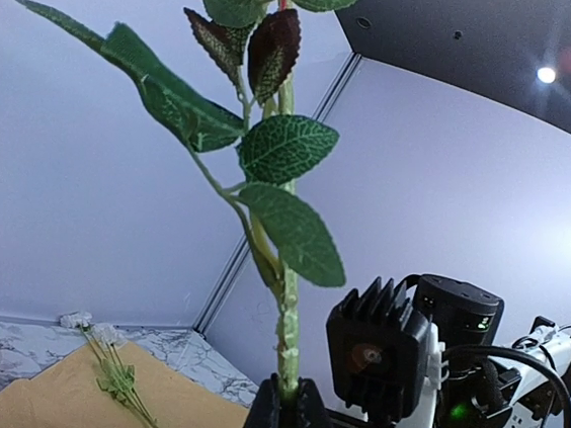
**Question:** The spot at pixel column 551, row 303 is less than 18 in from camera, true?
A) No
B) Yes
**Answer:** A)

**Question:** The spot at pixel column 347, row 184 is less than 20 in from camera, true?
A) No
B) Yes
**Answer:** A)

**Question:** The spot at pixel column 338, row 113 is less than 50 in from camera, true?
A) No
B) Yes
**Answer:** B)

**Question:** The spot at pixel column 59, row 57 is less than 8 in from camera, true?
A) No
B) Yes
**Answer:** A)

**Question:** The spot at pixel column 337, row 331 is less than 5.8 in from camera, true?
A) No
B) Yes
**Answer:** B)

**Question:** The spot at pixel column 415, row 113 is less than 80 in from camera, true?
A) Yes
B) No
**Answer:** A)

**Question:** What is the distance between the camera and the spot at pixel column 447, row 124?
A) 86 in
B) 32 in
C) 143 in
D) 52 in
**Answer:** B)

